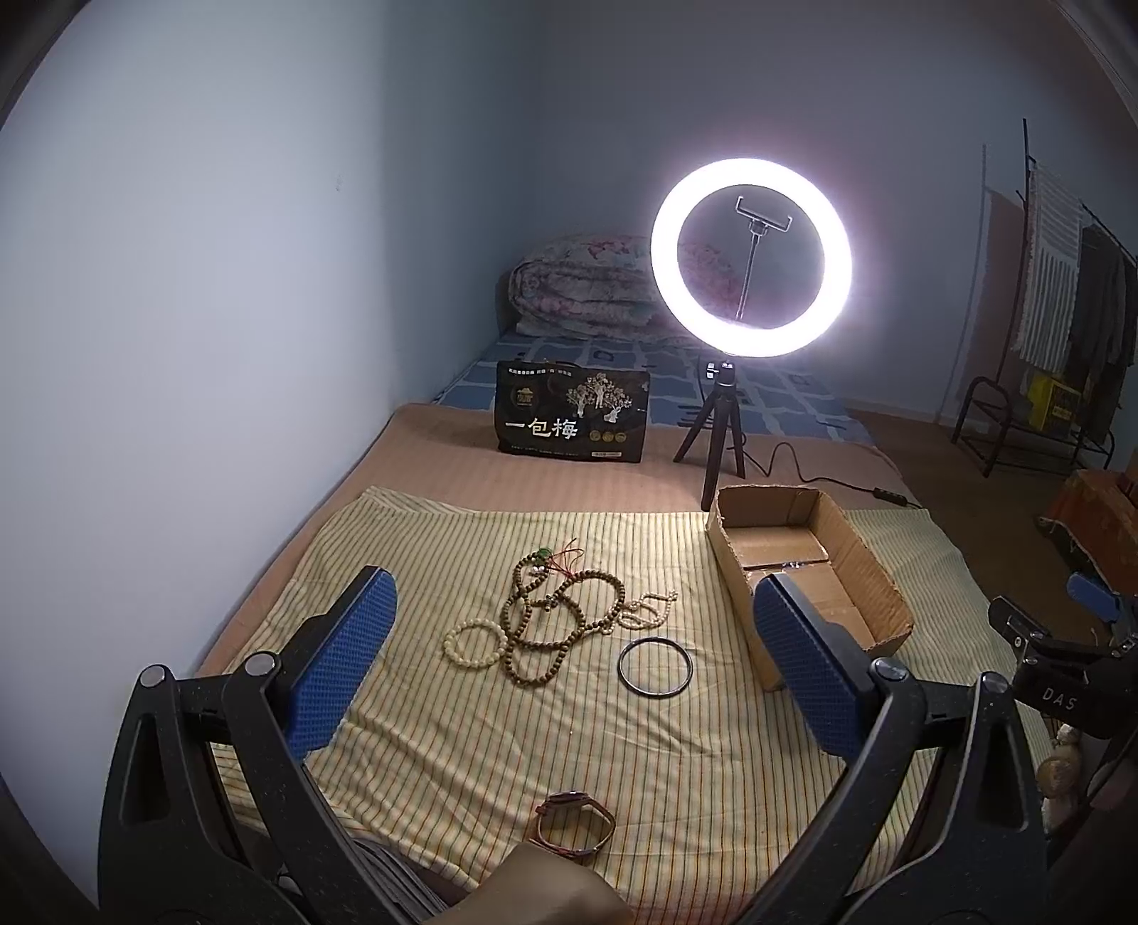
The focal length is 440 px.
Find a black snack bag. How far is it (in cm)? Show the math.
Pixel: (572, 418)
Opposite edges: (494, 404), (647, 419)
Span in pixels = √((647 - 494)² + (419 - 404)²) = 154 px
Real span ≈ 23.4 cm
Distance = focal length · real span / span in pixels = 440 · 23.4 / 154 = 66.9 cm
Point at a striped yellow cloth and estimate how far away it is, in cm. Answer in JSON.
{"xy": [456, 719], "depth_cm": 31.2}
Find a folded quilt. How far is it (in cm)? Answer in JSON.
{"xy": [584, 291], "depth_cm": 125.1}
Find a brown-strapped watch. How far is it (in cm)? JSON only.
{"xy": [572, 826], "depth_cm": 23.5}
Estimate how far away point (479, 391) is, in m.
0.956
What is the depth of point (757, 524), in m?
0.535
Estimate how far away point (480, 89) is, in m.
0.823
